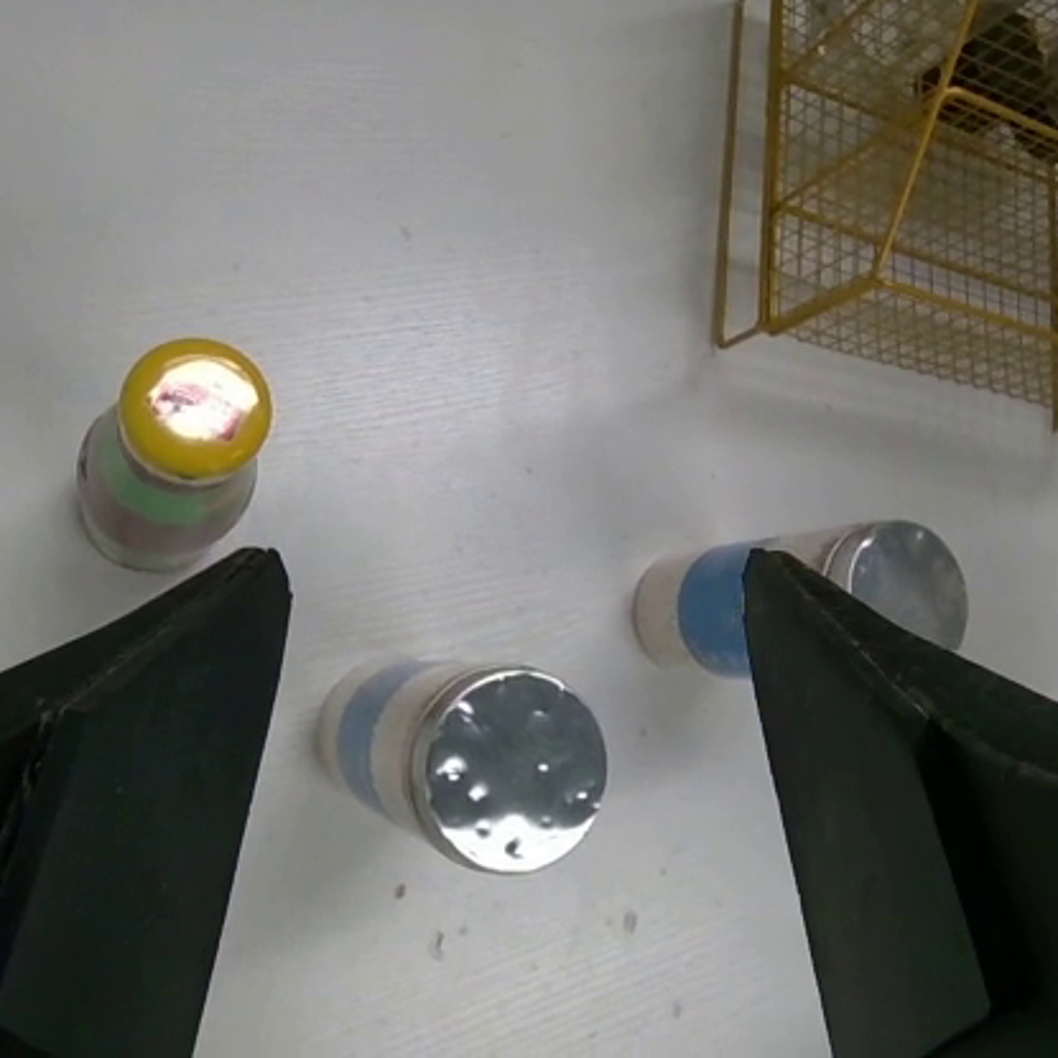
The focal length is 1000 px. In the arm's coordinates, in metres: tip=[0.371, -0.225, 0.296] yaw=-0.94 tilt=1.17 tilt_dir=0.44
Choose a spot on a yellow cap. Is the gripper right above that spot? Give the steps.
Yellow cap: pixel (197, 401)
Where the gripper would land: (253, 653)
Error right in the picture ≈ -0.040 m
Error up in the picture ≈ 0.047 m
Picture right, in the arm's axes = (cos(yaw), sin(yaw)) = (cos(-0.94), sin(-0.94)) = (0.590, -0.808)
Picture up, in the arm's axes = (-sin(yaw), cos(yaw)) = (0.808, 0.590)
Move = error right * picture right + error up * picture up = -0.040 * (0.590, -0.808) + 0.047 * (0.808, 0.590) = (0.014, 0.060) m
New position = tip + move = (0.371, -0.225) + (0.014, 0.060) = (0.385, -0.165) m
Distance to move = sqrt(0.014^2 + 0.060^2) = 0.062 m
Lined up (within 0.02 m)? 0.062 >= 0.02, so no
